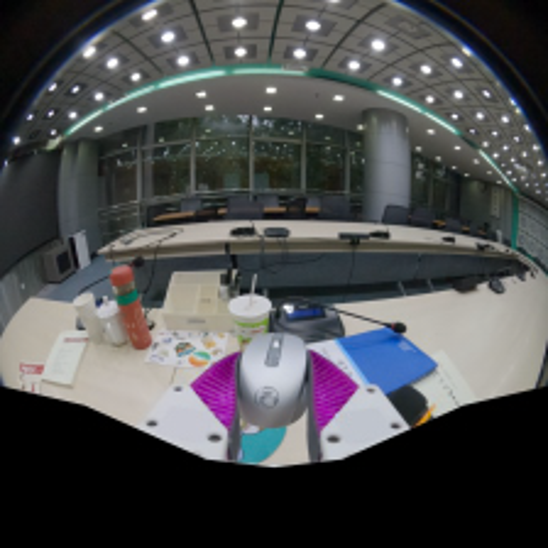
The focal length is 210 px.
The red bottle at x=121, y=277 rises 0.218m from the tabletop.
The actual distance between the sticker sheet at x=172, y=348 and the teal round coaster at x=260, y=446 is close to 0.343m.
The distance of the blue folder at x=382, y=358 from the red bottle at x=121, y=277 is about 0.636m.
